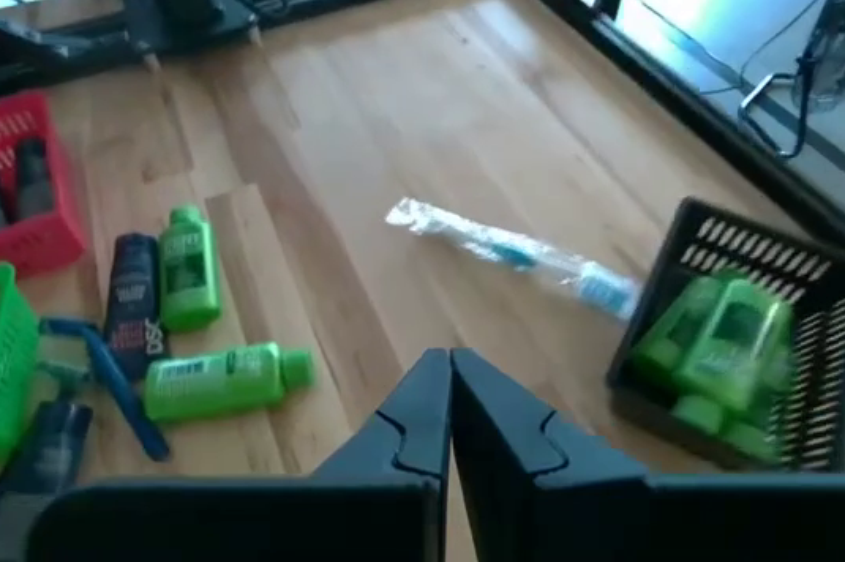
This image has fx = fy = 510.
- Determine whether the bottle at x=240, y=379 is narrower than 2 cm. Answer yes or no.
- No
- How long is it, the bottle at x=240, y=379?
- Roughly 9.9 cm
